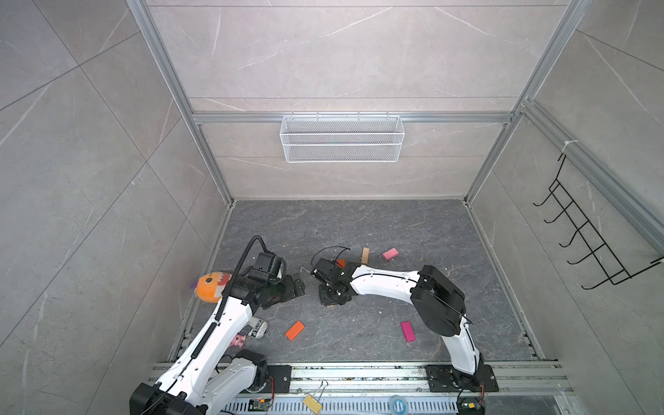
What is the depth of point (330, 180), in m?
1.190
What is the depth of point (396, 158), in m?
0.963
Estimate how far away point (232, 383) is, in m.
0.553
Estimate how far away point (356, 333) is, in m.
0.838
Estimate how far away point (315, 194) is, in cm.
125.8
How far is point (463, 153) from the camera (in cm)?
108.0
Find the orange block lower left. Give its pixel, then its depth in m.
(296, 329), 0.839 m
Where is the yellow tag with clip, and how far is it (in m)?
(309, 399), 0.713 m
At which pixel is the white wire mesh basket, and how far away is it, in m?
(314, 142), 1.022 m
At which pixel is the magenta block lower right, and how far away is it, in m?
(409, 336), 0.830 m
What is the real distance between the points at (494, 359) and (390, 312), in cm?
34.0
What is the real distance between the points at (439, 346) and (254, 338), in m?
0.597
